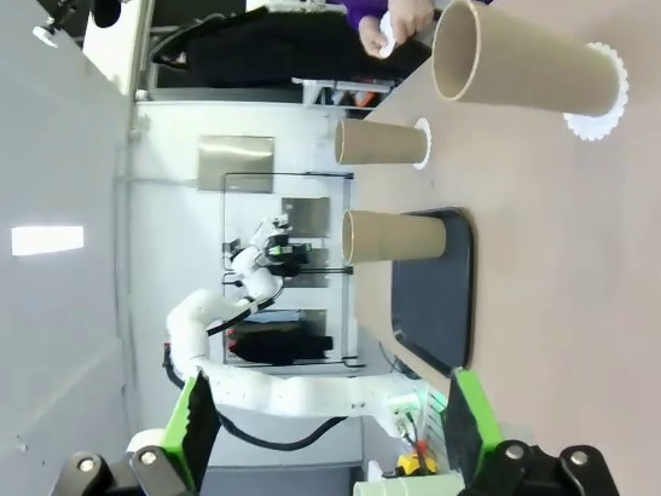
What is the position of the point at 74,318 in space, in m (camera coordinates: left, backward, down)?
(1.914, -2.841, 0.517)

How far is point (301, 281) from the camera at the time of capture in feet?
14.469

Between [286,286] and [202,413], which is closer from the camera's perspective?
[202,413]

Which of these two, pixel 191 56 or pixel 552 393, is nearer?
pixel 552 393

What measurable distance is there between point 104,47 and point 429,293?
4259 millimetres

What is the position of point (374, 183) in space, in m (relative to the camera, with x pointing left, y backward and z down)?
(-0.112, -1.105, -0.166)

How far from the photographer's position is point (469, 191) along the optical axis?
611 millimetres

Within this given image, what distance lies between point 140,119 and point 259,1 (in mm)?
2003

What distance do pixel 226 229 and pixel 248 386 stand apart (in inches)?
133.73

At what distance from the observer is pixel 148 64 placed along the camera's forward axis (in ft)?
13.504

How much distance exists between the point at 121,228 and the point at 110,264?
1.306 ft

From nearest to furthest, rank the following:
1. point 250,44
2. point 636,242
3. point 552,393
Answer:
1. point 636,242
2. point 552,393
3. point 250,44

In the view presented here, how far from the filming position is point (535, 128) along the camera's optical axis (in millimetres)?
445

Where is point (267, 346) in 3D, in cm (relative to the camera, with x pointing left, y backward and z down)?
(61.4, -416.1, 96.3)

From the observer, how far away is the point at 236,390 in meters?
1.084

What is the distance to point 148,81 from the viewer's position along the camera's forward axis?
13.528 feet

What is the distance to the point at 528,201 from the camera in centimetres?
46.8

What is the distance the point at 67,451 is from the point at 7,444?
0.849 m

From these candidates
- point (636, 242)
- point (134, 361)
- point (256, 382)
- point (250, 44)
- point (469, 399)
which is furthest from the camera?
point (134, 361)

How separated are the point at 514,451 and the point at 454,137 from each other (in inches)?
24.39

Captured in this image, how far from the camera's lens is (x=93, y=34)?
3.559 meters

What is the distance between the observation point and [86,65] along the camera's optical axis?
9.131 ft

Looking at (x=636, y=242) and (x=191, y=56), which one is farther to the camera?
(x=191, y=56)
